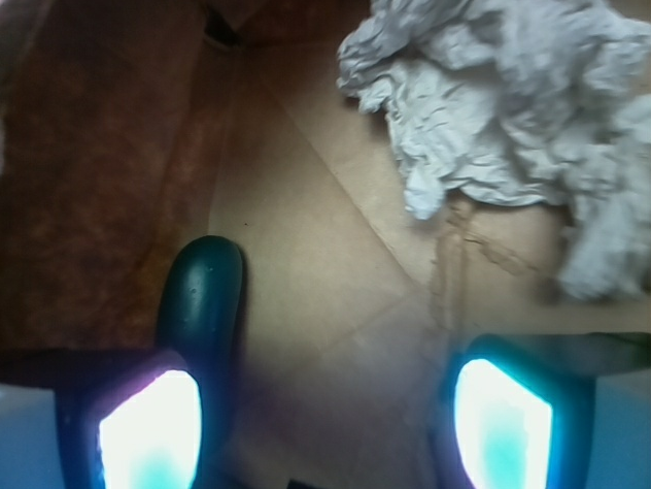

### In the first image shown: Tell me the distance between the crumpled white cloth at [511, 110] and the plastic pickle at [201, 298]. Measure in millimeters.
122mm

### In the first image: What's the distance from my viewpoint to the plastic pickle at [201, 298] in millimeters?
129mm

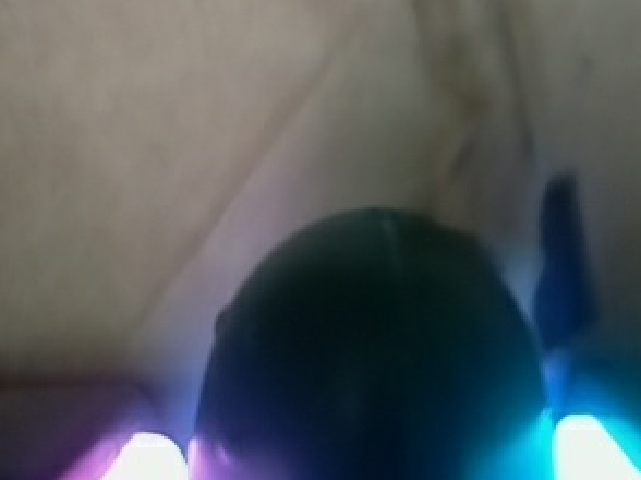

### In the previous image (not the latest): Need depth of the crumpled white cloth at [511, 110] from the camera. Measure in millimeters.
98mm

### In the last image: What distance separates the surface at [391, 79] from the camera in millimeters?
78mm

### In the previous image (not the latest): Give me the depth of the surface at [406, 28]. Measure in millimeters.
107mm

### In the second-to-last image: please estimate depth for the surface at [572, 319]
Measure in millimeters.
109mm

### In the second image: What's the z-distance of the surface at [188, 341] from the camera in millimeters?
87mm

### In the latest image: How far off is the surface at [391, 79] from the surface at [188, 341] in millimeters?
39mm

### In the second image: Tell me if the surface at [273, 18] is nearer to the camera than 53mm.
no

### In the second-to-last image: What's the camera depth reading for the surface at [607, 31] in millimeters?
77mm

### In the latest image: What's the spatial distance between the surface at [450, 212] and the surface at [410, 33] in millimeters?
20mm

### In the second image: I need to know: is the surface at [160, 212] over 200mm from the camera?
no

